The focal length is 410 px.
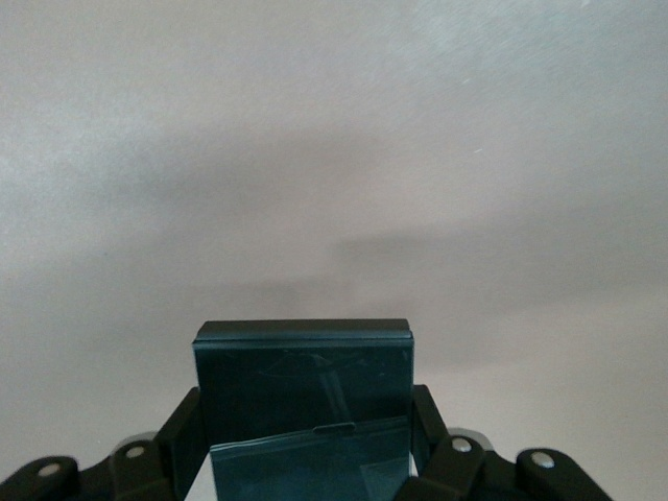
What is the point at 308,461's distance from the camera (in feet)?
0.454

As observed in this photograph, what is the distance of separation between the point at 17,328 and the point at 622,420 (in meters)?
0.374

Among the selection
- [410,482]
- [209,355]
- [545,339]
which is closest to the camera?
[410,482]

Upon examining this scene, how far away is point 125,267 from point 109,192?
42mm

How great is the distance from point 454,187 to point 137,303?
0.606 ft

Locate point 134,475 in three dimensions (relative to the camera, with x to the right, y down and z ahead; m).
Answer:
(-0.049, 0.054, 0.097)

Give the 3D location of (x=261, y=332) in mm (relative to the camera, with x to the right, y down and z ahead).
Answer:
(-25, 26, 132)

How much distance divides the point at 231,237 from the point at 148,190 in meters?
0.047

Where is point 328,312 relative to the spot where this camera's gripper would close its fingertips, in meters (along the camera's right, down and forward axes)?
(0.006, -0.026, 0.065)

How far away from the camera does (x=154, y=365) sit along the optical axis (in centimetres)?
24.2

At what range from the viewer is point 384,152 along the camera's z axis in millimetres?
198

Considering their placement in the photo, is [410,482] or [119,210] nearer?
[410,482]

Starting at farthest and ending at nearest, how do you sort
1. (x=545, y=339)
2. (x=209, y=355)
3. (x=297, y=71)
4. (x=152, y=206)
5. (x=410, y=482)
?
(x=545, y=339), (x=152, y=206), (x=297, y=71), (x=209, y=355), (x=410, y=482)

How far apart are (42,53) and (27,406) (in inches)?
8.26

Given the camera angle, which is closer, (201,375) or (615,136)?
(201,375)

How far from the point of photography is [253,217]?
0.210 meters

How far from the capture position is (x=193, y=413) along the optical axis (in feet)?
0.440

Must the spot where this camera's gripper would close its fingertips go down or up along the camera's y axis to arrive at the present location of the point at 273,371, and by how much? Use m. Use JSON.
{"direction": "up", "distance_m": 0.021}

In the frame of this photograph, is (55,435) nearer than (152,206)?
No

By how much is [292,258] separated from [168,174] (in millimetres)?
76

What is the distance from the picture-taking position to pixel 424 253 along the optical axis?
0.709 ft

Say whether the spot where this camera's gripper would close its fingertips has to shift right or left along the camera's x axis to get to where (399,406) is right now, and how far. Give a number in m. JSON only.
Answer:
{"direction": "right", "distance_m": 0.031}

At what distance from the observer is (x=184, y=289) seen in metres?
0.225

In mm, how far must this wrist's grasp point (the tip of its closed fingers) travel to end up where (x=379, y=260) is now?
84

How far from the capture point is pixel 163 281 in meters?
0.223

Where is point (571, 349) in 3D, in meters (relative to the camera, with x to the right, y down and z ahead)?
(0.138, 0.057, 0.236)

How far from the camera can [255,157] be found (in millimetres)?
200
